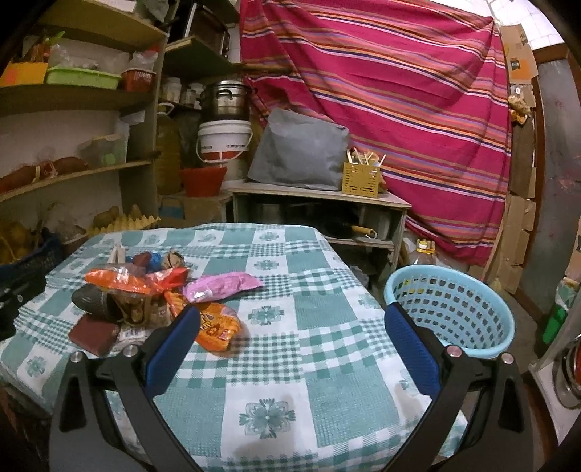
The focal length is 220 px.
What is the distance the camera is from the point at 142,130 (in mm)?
756

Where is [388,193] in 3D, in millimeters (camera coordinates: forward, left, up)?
(1081, -509, 237)

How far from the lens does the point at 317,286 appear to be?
1.195 feet

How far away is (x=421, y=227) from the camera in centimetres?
122.8

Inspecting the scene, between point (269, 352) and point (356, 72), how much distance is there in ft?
4.44

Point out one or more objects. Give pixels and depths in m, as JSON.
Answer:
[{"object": "striped red cloth", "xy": [380, 91], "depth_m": 0.987}, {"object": "grey bag", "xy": [301, 152], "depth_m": 0.930}, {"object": "light blue basket", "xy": [454, 308], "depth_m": 0.368}]

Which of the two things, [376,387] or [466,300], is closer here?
[376,387]

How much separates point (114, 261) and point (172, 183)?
0.83m

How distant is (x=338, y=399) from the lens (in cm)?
16.9

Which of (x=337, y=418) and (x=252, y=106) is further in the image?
(x=252, y=106)

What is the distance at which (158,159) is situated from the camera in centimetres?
87.2

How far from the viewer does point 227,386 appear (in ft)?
0.58

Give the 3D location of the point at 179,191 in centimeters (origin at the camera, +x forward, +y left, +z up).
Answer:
(106.3, 59.4, 24.7)

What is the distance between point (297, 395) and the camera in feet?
0.58

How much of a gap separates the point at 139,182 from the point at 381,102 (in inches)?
51.78

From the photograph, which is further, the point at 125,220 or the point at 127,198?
the point at 127,198

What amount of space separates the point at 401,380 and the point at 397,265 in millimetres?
1127

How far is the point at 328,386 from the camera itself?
18.6 cm
